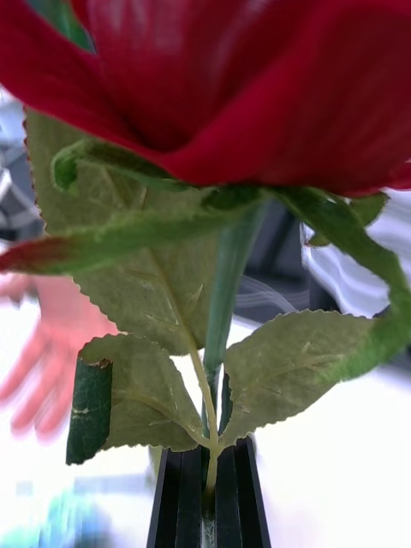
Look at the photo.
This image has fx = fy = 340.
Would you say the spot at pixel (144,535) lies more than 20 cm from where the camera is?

Yes.

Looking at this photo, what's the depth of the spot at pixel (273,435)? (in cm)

42.9

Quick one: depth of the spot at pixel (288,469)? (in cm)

40.1

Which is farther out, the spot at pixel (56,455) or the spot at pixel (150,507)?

spot at pixel (56,455)

